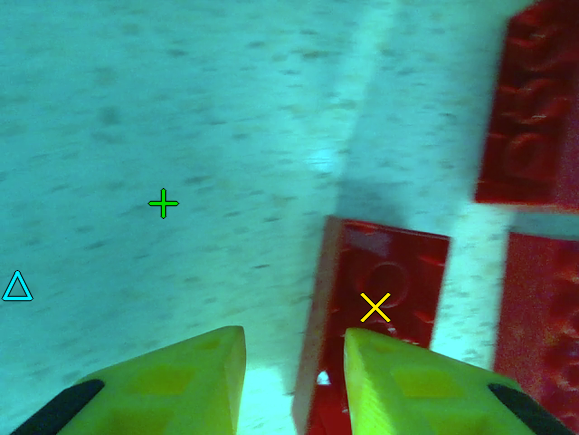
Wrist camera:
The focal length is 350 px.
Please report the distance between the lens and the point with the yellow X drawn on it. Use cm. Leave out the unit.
9.3
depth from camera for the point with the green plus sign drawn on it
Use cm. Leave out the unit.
10.5
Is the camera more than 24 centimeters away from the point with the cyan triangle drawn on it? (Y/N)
N
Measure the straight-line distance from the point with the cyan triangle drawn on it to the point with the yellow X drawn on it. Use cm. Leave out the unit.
10.1
